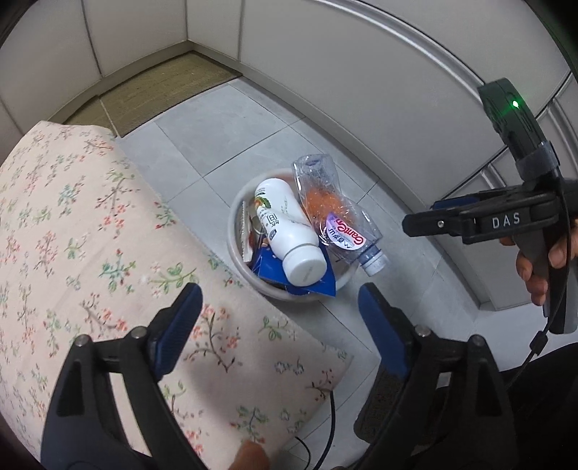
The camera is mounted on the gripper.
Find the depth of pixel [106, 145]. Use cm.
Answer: about 20.3 centimetres
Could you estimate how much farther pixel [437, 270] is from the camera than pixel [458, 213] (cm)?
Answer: about 38.5 centimetres
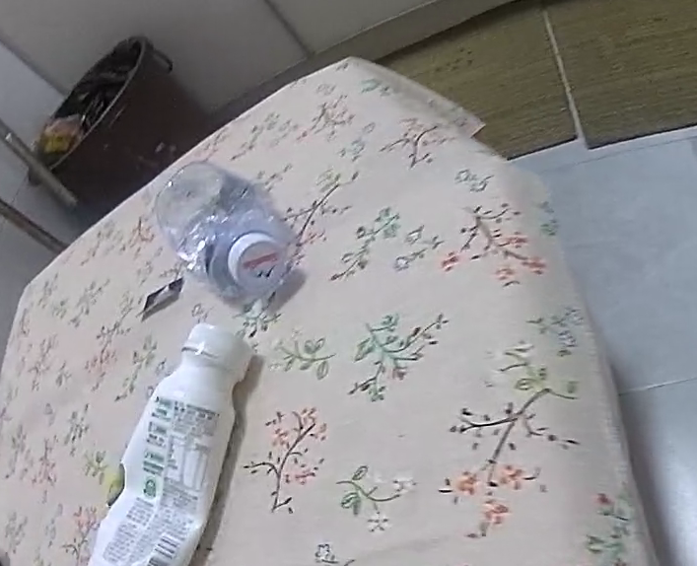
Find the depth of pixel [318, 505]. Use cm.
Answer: about 26.7 centimetres
